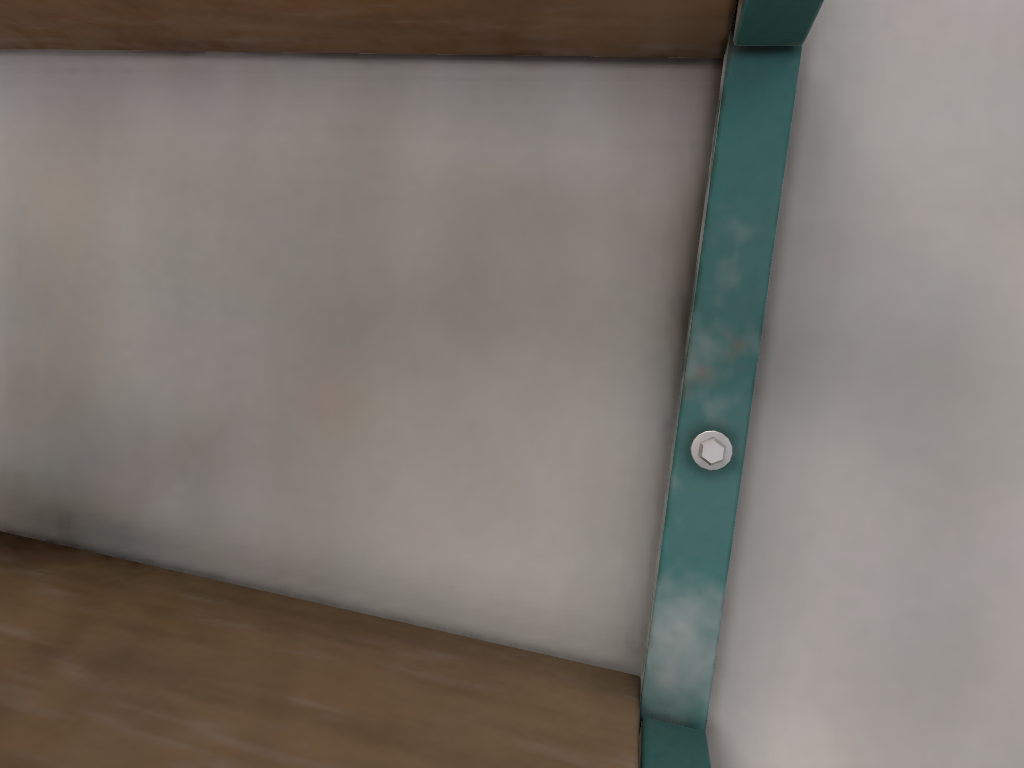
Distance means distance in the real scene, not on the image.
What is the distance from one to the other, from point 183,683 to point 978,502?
0.35 meters

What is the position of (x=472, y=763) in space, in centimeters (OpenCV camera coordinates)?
(-1.5, 14.0, 22.7)

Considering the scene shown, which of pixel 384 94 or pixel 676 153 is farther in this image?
pixel 384 94

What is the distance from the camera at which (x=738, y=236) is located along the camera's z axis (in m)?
0.27

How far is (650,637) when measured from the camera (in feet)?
0.92

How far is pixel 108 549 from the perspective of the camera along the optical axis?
0.38m

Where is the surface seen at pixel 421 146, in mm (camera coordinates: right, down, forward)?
(-49, -127, 330)

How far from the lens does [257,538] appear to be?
359 millimetres

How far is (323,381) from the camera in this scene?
0.35 metres

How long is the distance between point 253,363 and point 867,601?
34.3 centimetres

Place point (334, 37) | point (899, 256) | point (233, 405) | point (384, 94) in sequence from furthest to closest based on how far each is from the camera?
point (233, 405) → point (384, 94) → point (334, 37) → point (899, 256)

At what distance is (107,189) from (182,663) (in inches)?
11.12

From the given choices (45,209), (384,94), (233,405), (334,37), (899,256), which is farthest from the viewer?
(45,209)

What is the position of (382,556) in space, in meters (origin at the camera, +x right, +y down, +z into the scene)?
(-0.072, 0.096, 0.342)

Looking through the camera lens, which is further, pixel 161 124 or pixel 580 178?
pixel 161 124

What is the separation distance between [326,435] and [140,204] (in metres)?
0.18

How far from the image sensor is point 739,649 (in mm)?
302

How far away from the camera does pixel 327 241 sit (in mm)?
344

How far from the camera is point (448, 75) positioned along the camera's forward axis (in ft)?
1.07

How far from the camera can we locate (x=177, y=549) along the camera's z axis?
1.219 ft

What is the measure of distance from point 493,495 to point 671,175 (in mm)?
186

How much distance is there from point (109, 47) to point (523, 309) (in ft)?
0.95

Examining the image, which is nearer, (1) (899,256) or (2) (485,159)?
(1) (899,256)
